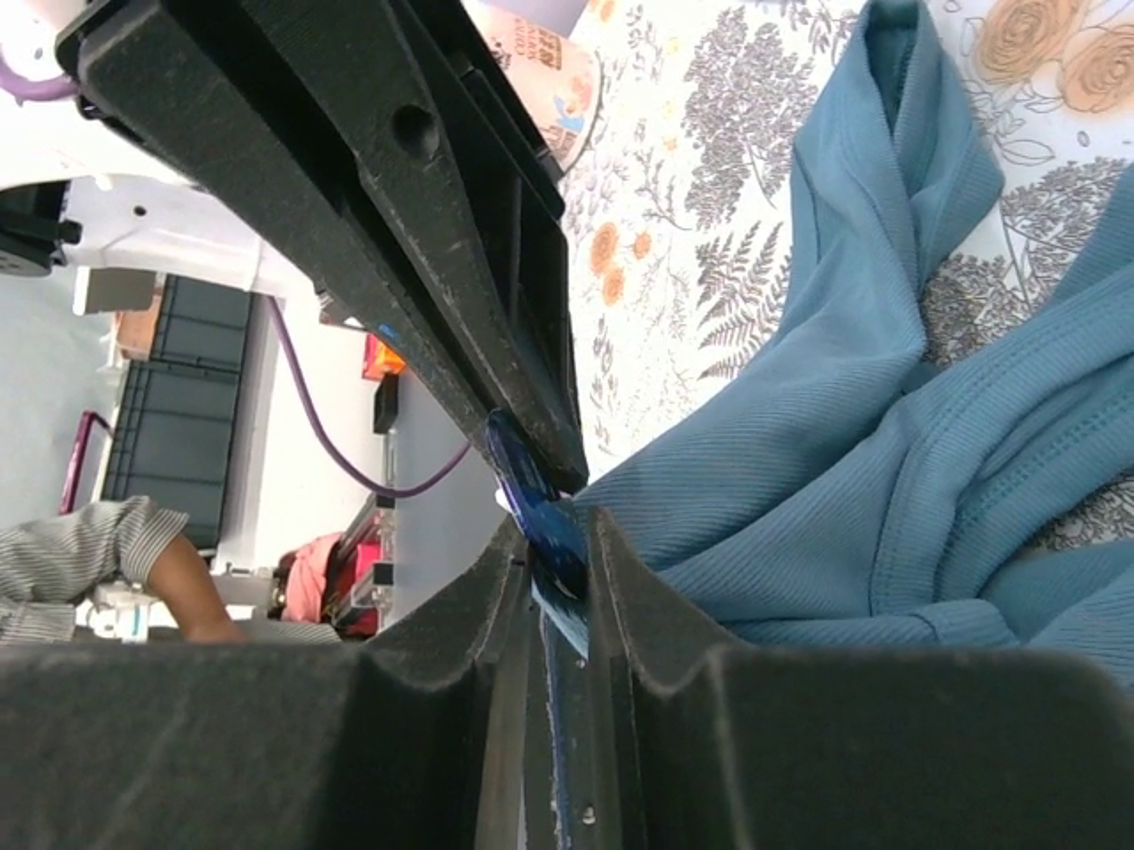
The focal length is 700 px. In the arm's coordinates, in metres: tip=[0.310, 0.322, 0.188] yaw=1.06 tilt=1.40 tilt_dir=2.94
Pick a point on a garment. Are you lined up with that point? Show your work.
Garment: pixel (847, 500)
Where the gripper would land if lowered vertically: (959, 571)
Offset right in the picture: about -0.006 m
Offset up in the picture: about 0.019 m
Picture right, in the arm's axes = (cos(yaw), sin(yaw)) = (cos(1.06), sin(1.06)) = (0.489, 0.872)
Picture up, in the arm's axes = (-sin(yaw), cos(yaw)) = (-0.872, 0.489)
Move = offset right * picture right + offset up * picture up = -0.006 * (0.489, 0.872) + 0.019 * (-0.872, 0.489) = (-0.020, 0.004) m
Goal = tip + move = (0.310, 0.322) + (-0.020, 0.004) = (0.290, 0.326) m
Distance to move = sqrt((-0.020)^2 + 0.004^2) = 0.02040 m
Lined up (within 0.02 m)? 0.02040 >= 0.02, so no
